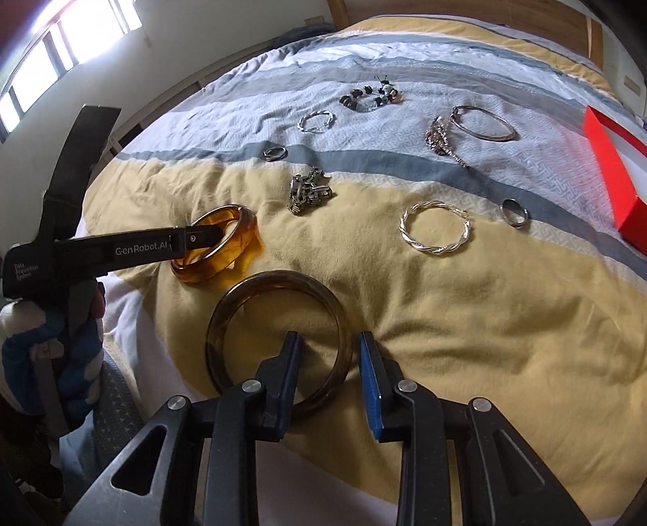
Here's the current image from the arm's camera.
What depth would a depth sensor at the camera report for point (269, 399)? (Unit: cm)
7.3 cm
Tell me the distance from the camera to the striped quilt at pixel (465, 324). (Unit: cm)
9.6 cm
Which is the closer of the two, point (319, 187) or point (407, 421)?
Point (407, 421)
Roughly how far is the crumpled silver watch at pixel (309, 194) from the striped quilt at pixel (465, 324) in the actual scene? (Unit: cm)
12.4 cm
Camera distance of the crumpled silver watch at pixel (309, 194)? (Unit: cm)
16.2 cm
